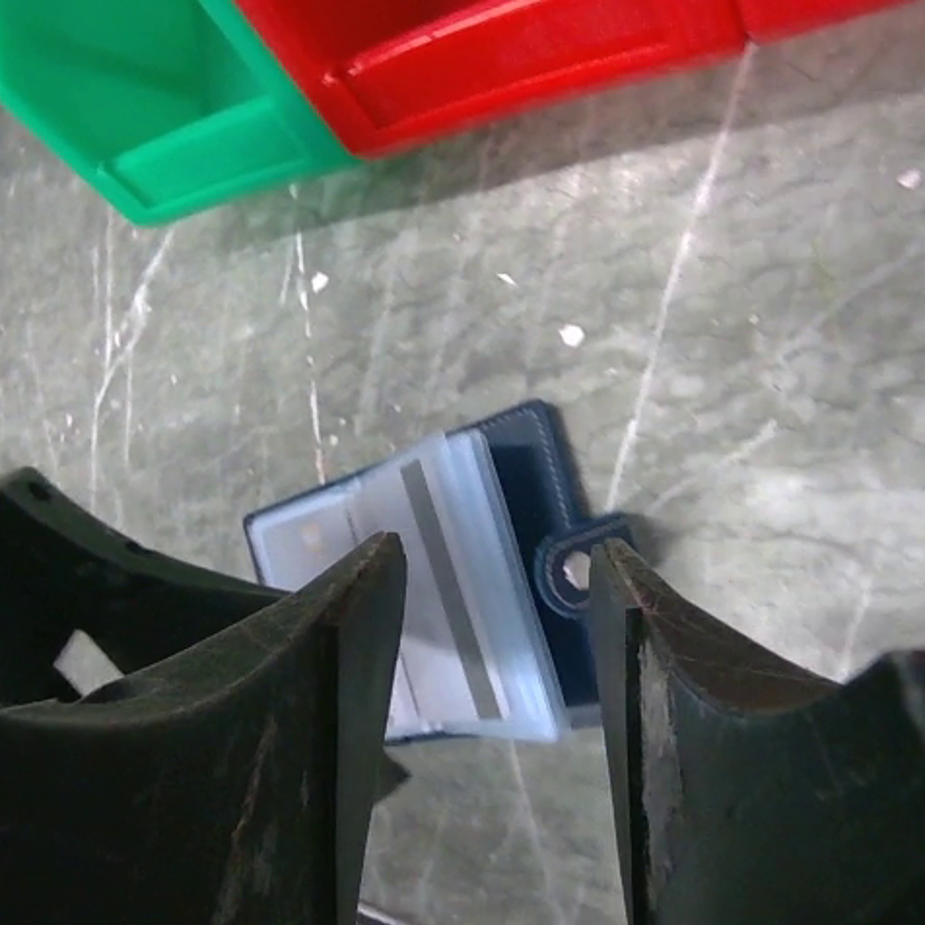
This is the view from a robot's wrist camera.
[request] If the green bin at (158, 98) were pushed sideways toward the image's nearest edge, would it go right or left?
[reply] left
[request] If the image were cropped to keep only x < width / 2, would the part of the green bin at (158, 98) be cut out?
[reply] no
